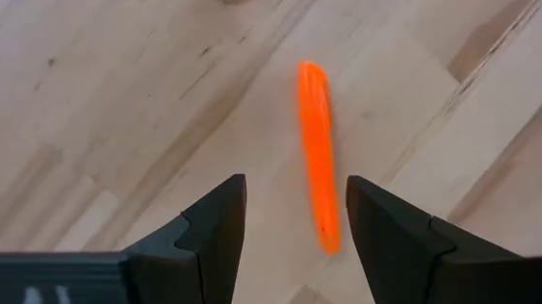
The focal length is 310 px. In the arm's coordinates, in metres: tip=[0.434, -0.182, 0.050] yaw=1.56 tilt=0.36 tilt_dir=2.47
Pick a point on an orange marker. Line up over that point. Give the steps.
Orange marker: pixel (315, 112)
Where the gripper would land: (277, 173)
Gap right in the picture ≈ 0.016 m
Gap up in the picture ≈ 0.028 m
Picture right, in the arm's axes = (cos(yaw), sin(yaw)) = (cos(1.56), sin(1.56)) = (0.011, 1.000)
Picture up, in the arm's axes = (-sin(yaw), cos(yaw)) = (-1.000, 0.011)
Move = gap right × picture right + gap up × picture up = 0.016 × (0.011, 1.000) + 0.028 × (-1.000, 0.011) = (-0.028, 0.016) m
Target = tip + move = (0.434, -0.182) + (-0.028, 0.016) = (0.406, -0.166) m
Length of the move = √((-0.028)² + 0.016²) = 0.032 m
Lined up before moving (within 0.02 m)? 0.032 ≥ 0.02, so no
